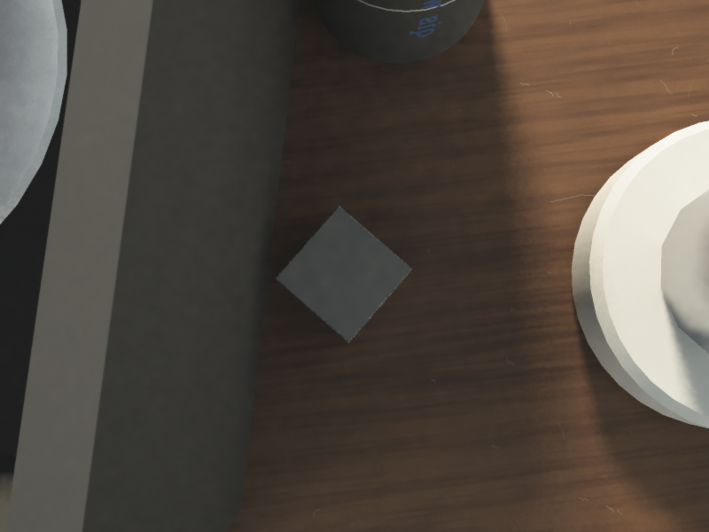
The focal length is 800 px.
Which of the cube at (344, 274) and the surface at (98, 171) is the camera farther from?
the cube at (344, 274)

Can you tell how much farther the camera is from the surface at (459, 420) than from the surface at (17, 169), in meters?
0.070 metres

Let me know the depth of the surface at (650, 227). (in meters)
0.323 metres

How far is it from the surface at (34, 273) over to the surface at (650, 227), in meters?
0.262 metres

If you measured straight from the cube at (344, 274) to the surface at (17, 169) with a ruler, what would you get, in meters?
0.125 metres

